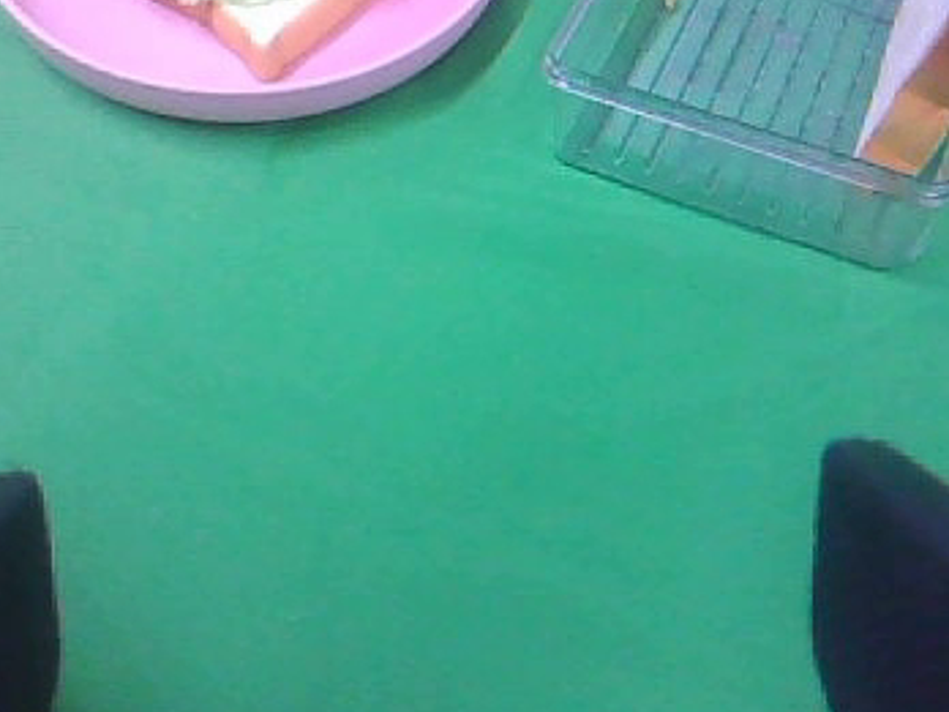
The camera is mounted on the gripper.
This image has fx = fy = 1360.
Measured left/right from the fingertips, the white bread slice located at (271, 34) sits 4.3cm left.
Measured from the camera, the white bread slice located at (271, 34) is 48.6cm away.
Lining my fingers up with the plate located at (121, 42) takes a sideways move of 10.0cm left.
